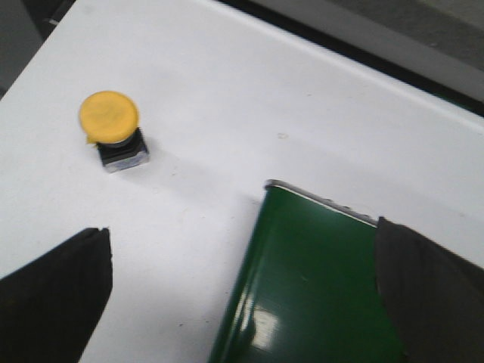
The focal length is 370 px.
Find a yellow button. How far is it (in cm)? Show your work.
Position in the image: (108, 113)
Edges: (108, 91), (108, 143)
Size in the image = 143 - 91 = 52 px
True size ~ 3.6 cm
Distance = focal length * true size / size in the image = 370 * 3.6 / 52 = 25.6 cm
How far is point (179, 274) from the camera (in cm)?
28.7
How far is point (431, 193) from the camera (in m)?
0.349
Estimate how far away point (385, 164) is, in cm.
35.1
